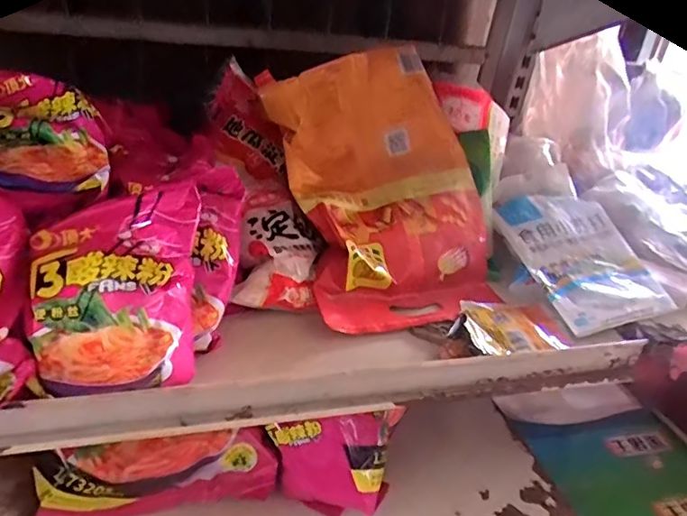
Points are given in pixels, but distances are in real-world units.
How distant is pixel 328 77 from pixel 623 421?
2.011ft

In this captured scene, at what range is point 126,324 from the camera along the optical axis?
1.176ft

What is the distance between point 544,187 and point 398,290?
0.827 feet

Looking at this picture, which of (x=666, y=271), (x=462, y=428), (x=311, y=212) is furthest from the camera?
(x=462, y=428)

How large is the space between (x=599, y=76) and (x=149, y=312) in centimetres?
60.5

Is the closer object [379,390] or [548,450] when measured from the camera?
[379,390]

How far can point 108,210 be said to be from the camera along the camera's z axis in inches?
15.36

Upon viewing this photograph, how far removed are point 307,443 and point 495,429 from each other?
265mm

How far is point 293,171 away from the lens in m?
0.506

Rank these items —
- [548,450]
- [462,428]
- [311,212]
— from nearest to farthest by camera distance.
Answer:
[311,212], [462,428], [548,450]

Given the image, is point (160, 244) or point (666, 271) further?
point (666, 271)

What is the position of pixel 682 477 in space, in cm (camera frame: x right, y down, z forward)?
(43.7, 28.3, 70.3)

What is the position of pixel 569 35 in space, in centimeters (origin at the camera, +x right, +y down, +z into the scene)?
(22.2, -21.9, 53.6)

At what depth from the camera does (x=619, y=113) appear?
0.679 m

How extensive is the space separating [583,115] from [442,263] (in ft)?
1.048

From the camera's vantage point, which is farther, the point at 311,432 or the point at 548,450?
the point at 548,450

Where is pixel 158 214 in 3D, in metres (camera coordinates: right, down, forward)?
(-0.131, -0.031, 0.386)

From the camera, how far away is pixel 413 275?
1.717ft

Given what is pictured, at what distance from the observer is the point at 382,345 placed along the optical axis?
0.467 m

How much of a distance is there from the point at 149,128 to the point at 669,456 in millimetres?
752

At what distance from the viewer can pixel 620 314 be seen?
53.0cm

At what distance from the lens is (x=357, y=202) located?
534 millimetres

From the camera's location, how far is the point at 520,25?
621 mm
